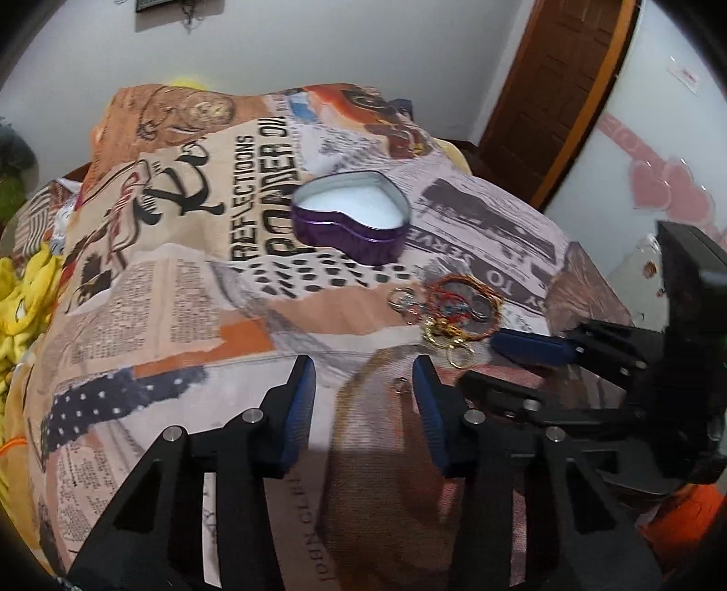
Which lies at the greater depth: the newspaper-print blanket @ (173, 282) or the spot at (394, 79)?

the spot at (394, 79)

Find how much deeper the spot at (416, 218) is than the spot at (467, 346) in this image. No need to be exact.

~87 millimeters

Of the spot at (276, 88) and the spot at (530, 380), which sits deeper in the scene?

the spot at (276, 88)

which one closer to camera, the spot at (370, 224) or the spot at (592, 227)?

the spot at (370, 224)

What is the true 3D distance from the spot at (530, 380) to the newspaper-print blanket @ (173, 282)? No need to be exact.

~237 millimeters

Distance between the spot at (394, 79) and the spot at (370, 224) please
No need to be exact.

~1612 millimeters

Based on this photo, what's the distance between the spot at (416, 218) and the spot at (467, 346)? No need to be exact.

~140 millimeters

